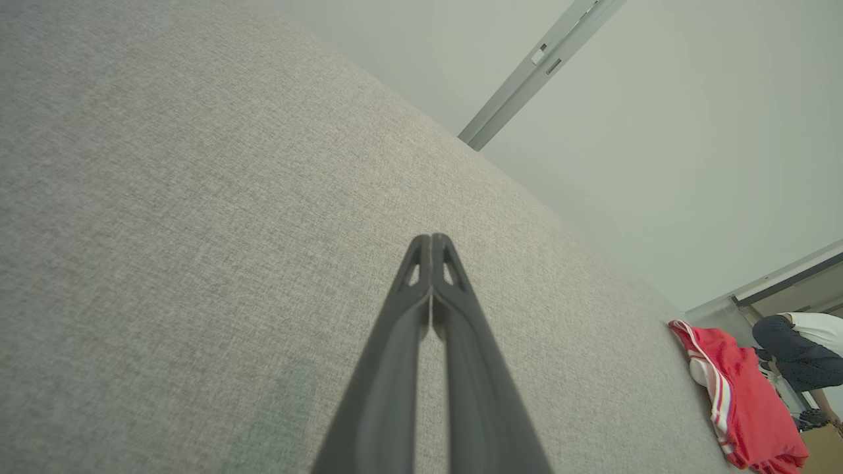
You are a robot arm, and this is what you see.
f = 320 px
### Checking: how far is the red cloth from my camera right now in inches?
That's 13.9 in.

